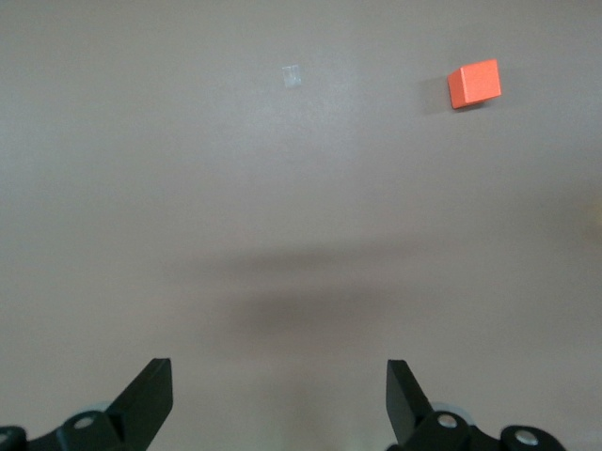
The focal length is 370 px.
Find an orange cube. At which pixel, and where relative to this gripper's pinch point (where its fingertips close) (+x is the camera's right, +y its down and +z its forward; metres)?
(473, 84), offset (0.241, -0.260, 0.327)

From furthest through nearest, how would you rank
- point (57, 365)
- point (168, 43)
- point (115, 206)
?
point (57, 365) > point (115, 206) > point (168, 43)

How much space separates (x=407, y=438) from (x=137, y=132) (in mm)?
571

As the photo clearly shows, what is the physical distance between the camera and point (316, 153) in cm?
55.2

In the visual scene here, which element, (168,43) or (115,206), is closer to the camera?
(168,43)

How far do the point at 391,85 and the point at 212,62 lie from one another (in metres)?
0.266

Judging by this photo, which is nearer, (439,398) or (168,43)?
(168,43)

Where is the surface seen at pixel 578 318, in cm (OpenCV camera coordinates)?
(45.0, 14.5, 59.2)

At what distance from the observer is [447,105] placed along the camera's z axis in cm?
54.0

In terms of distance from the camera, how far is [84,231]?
573 mm

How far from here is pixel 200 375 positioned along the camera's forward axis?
612 mm

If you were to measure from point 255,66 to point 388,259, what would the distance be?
357 millimetres

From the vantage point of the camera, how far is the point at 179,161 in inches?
21.85

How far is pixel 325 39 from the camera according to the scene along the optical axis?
20.70 inches

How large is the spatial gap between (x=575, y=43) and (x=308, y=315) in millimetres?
567

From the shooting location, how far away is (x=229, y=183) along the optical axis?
560mm

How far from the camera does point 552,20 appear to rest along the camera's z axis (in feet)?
1.705

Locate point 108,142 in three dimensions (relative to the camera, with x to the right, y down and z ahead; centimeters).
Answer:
(-29.7, -13.3, 55.1)
